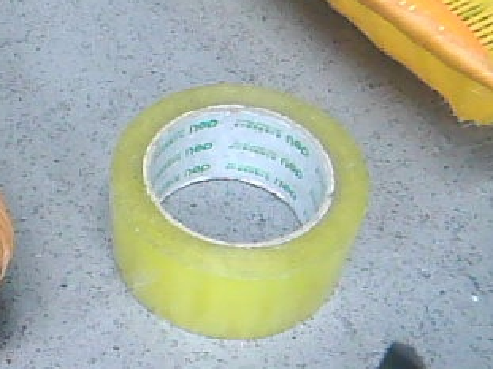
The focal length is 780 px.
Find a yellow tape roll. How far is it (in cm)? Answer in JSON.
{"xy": [249, 135], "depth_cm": 36.5}
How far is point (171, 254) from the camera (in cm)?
30.6
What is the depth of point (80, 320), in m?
0.341
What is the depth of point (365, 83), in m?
0.433
